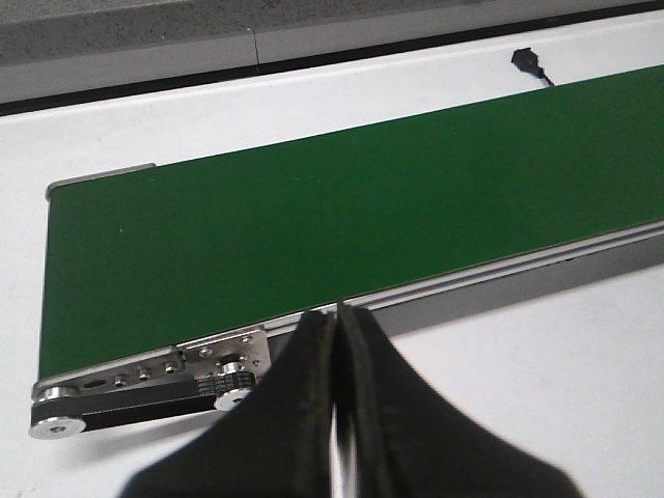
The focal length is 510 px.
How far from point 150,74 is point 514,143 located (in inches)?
14.74

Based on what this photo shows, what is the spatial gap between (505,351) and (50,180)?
1.377 feet

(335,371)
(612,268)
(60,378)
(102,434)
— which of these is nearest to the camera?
(335,371)

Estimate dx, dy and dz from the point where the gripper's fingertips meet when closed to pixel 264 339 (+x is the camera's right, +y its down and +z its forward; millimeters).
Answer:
(-42, 36, 200)

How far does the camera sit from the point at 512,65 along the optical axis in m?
0.58

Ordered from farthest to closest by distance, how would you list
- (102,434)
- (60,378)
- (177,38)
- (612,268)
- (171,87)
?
(171,87) → (177,38) → (612,268) → (102,434) → (60,378)

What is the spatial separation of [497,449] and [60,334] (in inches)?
12.11

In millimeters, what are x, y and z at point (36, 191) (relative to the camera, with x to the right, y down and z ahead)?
(-266, -33, 465)

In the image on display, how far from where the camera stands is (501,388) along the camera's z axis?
356 mm

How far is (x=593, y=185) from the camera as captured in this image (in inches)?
15.04

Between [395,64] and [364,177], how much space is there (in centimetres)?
25.2

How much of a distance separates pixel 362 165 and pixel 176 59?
0.27m

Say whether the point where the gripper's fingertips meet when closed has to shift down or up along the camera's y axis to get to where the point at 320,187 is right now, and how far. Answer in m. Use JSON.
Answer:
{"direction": "up", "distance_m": 0.063}

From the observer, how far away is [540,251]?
0.34 meters

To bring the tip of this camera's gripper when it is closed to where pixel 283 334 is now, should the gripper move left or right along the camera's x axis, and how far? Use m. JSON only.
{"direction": "left", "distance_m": 0.031}

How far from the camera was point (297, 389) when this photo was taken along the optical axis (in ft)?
0.26

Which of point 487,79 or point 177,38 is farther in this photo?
point 487,79

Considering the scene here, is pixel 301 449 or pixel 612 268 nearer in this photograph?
pixel 301 449

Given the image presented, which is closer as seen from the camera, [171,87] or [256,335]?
[256,335]

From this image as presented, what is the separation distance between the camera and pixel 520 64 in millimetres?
570

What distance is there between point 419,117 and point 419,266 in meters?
0.15

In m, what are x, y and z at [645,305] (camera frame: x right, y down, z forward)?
(0.243, 0.060, 0.400)

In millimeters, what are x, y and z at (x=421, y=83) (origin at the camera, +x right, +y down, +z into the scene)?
(97, -158, 561)

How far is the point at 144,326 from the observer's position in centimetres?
30.9

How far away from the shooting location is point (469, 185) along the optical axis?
37.9cm

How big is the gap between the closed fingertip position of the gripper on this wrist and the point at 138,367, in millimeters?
218

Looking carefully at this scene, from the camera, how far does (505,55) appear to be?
589 millimetres
